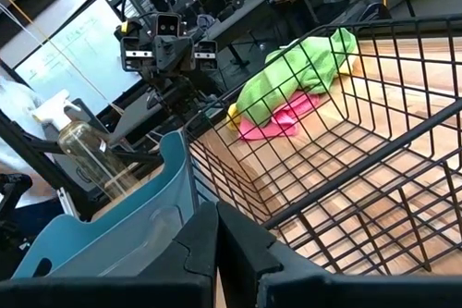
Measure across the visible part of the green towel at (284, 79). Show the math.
Real span ≈ 23.4 cm
Opposite edges: (237, 106), (355, 40)
Apparent span = √((355 − 237)² + (106 − 40)²) = 135 px
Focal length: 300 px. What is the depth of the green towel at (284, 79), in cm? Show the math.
Depth = focal length × real span ÷ apparent span = 300 × 23.4 ÷ 135 = 52.0 cm
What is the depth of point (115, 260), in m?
0.304
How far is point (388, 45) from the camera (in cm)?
49.9
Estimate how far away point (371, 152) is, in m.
0.329
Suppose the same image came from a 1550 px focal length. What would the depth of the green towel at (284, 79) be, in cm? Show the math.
Depth = focal length × real span ÷ apparent span = 1550 × 23.4 ÷ 135 = 268.7 cm
